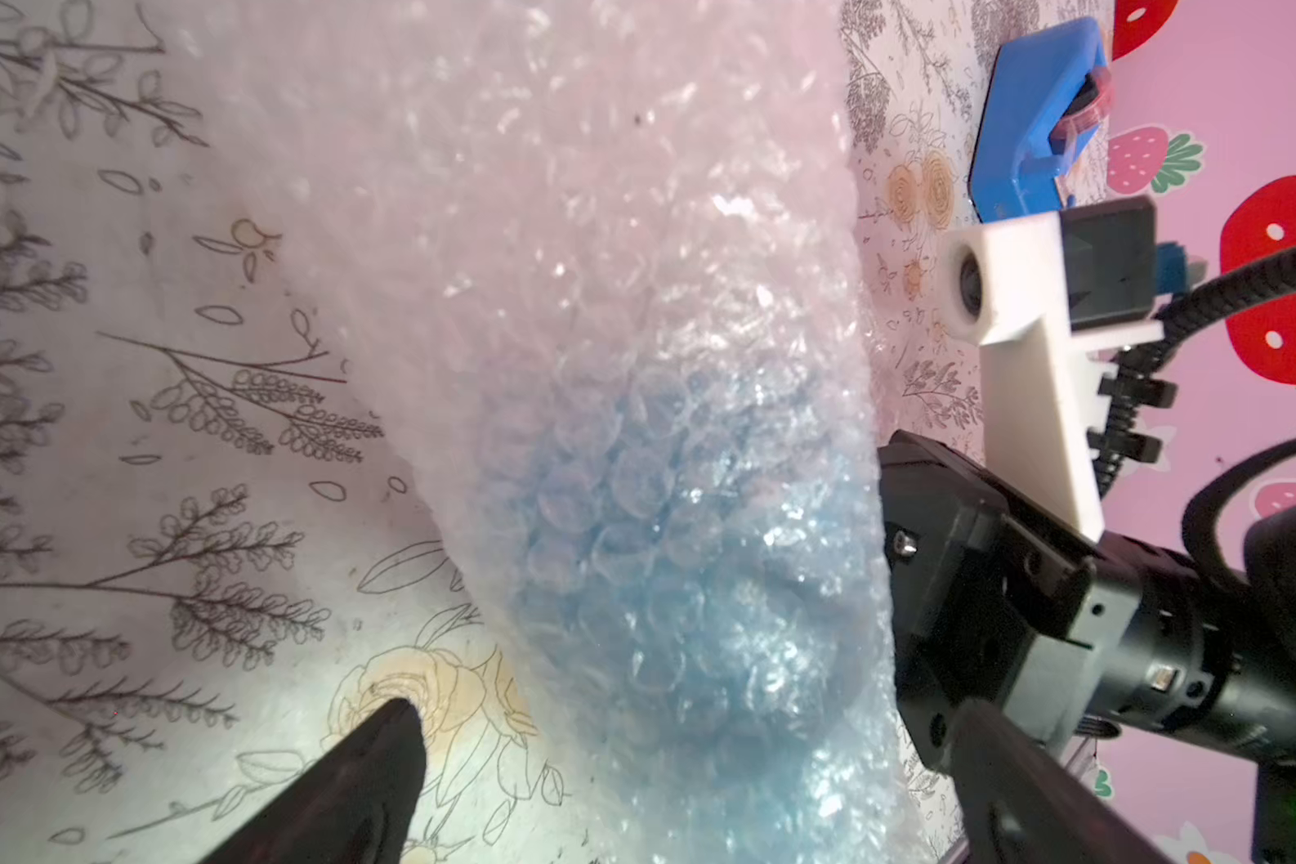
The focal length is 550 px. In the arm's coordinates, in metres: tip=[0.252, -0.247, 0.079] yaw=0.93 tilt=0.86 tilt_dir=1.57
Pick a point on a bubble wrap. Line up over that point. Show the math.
Bubble wrap: pixel (529, 97)
Spot straight below the gripper: (521, 607)
Gap right in the picture: about -0.037 m
Gap up in the picture: about 0.082 m
Picture right, in the arm's axes = (cos(yaw), sin(yaw)) = (cos(0.93), sin(0.93)) = (0.598, 0.802)
Picture up, in the arm's axes = (-sin(yaw), cos(yaw)) = (-0.802, 0.598)
Move = gap right * picture right + gap up * picture up = -0.037 * (0.598, 0.802) + 0.082 * (-0.802, 0.598) = (-0.088, 0.019) m
Target = tip + move = (0.252, -0.247) + (-0.088, 0.019) = (0.164, -0.228) m
Distance to move = sqrt((-0.088)^2 + 0.019^2) = 0.090 m
Lined up before the move (within 0.02 m)? 0.090 >= 0.02, so no
